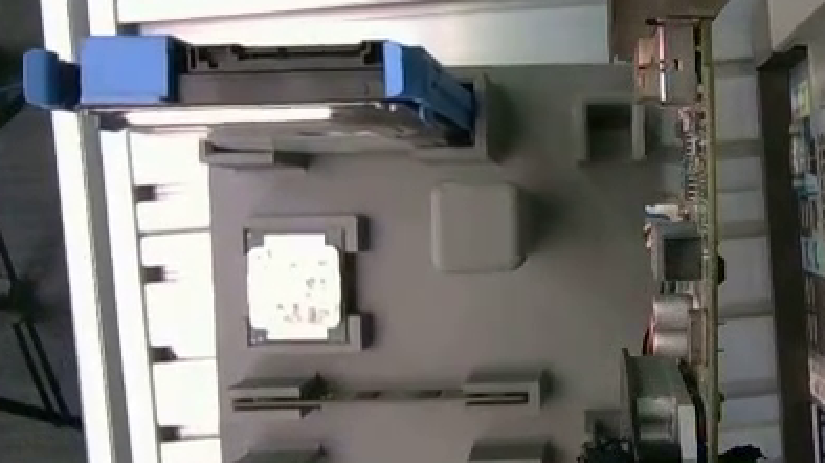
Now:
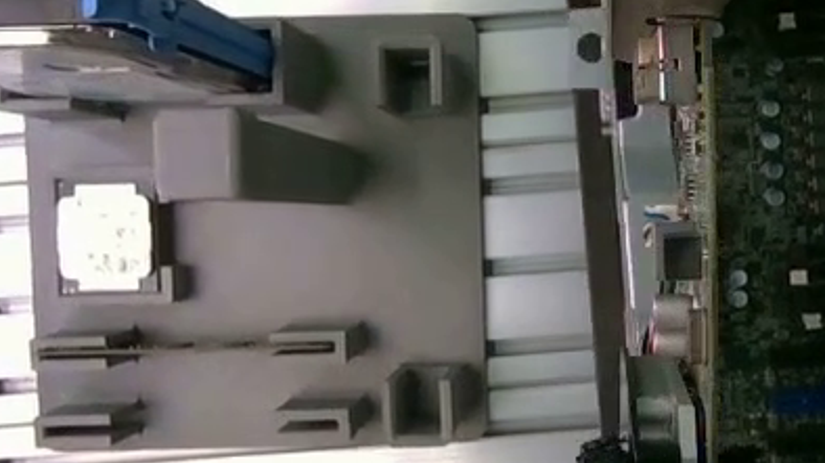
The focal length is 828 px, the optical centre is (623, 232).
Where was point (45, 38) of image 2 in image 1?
[328, 113]
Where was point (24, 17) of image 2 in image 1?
[319, 95]
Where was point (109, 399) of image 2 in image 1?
[292, 446]
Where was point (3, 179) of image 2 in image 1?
[180, 226]
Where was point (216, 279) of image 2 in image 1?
[394, 328]
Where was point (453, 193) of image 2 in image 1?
[635, 241]
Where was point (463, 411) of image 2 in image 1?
hidden
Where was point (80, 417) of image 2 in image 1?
out of view
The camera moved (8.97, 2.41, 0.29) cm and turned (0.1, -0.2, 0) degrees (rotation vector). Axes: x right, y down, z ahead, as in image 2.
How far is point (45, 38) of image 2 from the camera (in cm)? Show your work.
Match in image 1: (328, 113)
Lens distortion: too large to triangulate
Depth by eye ≈ 25.4 cm
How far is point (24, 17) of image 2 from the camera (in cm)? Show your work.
Match in image 1: (319, 95)
Lens distortion: too large to triangulate
Depth by eye ≈ 24.8 cm
